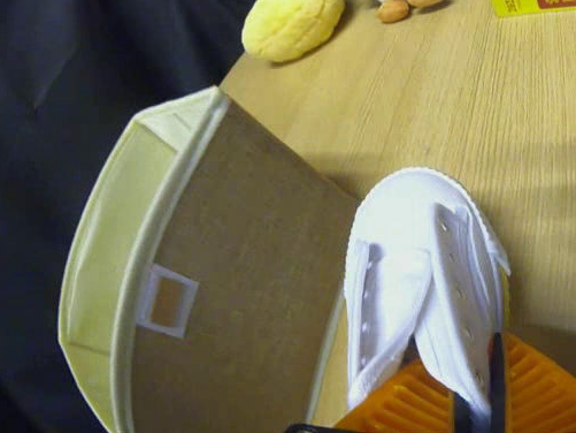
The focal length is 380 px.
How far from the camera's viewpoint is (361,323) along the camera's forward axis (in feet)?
0.429

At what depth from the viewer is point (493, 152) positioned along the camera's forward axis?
257mm

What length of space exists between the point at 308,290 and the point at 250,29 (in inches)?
17.91

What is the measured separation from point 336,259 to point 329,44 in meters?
0.399

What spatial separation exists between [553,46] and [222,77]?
1.024 metres

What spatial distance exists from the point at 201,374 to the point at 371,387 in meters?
0.141

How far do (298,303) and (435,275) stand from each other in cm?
16.2

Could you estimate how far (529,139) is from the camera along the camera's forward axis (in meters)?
0.239

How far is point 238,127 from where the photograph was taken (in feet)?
0.727

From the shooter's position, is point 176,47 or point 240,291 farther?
point 176,47

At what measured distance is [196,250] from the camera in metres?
0.212

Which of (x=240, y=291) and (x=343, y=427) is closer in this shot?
(x=343, y=427)

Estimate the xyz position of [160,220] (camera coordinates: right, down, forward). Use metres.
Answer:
(-0.071, 0.004, 0.196)

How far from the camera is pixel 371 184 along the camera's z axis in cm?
32.8

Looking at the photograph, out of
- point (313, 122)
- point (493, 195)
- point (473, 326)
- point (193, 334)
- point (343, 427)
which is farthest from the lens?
point (313, 122)

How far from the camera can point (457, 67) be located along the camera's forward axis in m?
0.326

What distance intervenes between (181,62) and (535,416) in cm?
119.4

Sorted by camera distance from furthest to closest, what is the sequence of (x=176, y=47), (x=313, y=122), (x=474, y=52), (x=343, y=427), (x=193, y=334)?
(x=176, y=47) > (x=313, y=122) > (x=474, y=52) > (x=193, y=334) > (x=343, y=427)

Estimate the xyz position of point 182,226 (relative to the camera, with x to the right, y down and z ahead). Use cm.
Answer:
(-6.0, 0.7, 20.5)

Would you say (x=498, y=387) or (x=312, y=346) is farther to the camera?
(x=312, y=346)

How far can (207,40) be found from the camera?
102.3cm

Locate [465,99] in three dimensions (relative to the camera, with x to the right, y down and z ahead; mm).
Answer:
(154, -124, 300)

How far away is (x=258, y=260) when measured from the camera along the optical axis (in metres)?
0.242
